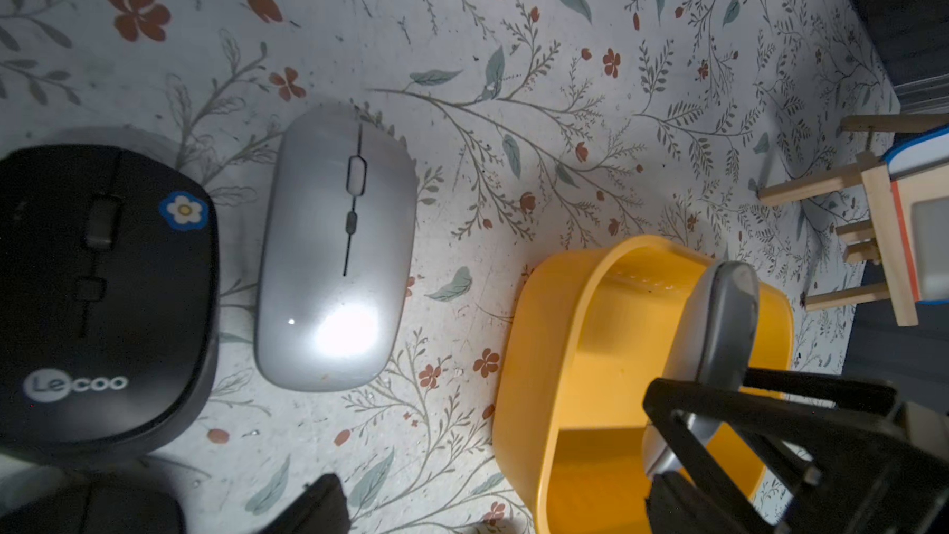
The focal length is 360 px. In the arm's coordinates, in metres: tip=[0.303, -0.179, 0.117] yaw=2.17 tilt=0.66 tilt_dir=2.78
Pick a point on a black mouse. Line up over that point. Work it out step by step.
Black mouse: at (103, 226)
Spot straight below the gripper: (387, 375)
Gap right in the image ≈ -0.089 m
Gap up in the image ≈ 0.066 m
Image right, in the arm's axes = (cos(yaw), sin(yaw)) = (cos(2.17), sin(2.17)) = (-0.564, 0.826)
Image up, in the arm's axes = (-sin(yaw), cos(yaw)) = (-0.826, -0.564)
Move = gap right × image right + gap up × image up = -0.089 × (-0.564, 0.826) + 0.066 × (-0.826, -0.564) = (-0.004, -0.111) m
Goal = tip + move = (0.303, -0.179) + (-0.004, -0.111) = (0.299, -0.290) m
Length of the move = √((-0.004)² + (-0.111)²) = 0.111 m
Already lined up (within 0.02 m)? 0.111 ≥ 0.02, so no
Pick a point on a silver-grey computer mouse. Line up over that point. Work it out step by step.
Silver-grey computer mouse: at (339, 237)
Spot straight below the gripper: (387, 375)
Gap right in the image ≈ -0.023 m
Gap up in the image ≈ 0.063 m
Image right, in the arm's axes = (cos(yaw), sin(yaw)) = (cos(2.17), sin(2.17)) = (-0.564, 0.826)
Image up, in the arm's axes = (-sin(yaw), cos(yaw)) = (-0.826, -0.564)
Move = gap right × image right + gap up × image up = -0.023 × (-0.564, 0.826) + 0.063 × (-0.826, -0.564) = (-0.039, -0.055) m
Goal = tip + move = (0.303, -0.179) + (-0.039, -0.055) = (0.264, -0.234) m
Length of the move = √((-0.039)² + (-0.055)²) = 0.067 m
Already lined up (within 0.02 m)? 0.067 ≥ 0.02, so no
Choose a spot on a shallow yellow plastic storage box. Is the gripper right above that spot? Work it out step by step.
Shallow yellow plastic storage box: at (603, 301)
Spot straight below the gripper: (387, 375)
Gap right in the image ≈ 0.148 m
Gap up in the image ≈ 0.025 m
Image right, in the arm's axes = (cos(yaw), sin(yaw)) = (cos(2.17), sin(2.17)) = (-0.564, 0.826)
Image up, in the arm's axes = (-sin(yaw), cos(yaw)) = (-0.826, -0.564)
Move = gap right × image right + gap up × image up = 0.148 × (-0.564, 0.826) + 0.025 × (-0.826, -0.564) = (-0.104, 0.108) m
Goal = tip + move = (0.303, -0.179) + (-0.104, 0.108) = (0.199, -0.071) m
Length of the move = √((-0.104)² + 0.108²) = 0.150 m
Lined up (within 0.02 m)? 0.150 ≥ 0.02, so no
